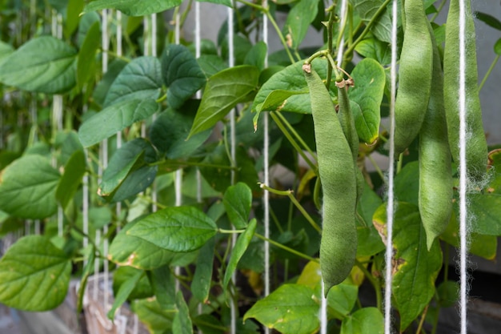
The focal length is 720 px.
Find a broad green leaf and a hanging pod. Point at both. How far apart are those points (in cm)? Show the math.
Broad green leaf: pixel (410, 261), depth ≈ 47.3 cm
Hanging pod: pixel (334, 186), depth ≈ 42.9 cm
Gap across the image ≈ 7.5 cm
Depth gap = 47.3 - 42.9 = 4.4 cm
Distance = √(gap across the image² + depth gap²) = √(7.5² + 4.4²) = 8.7 cm
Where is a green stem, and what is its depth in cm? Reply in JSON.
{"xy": [286, 248], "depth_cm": 55.4}
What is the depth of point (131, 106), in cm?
60.6
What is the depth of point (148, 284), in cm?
72.6
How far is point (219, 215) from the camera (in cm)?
66.5
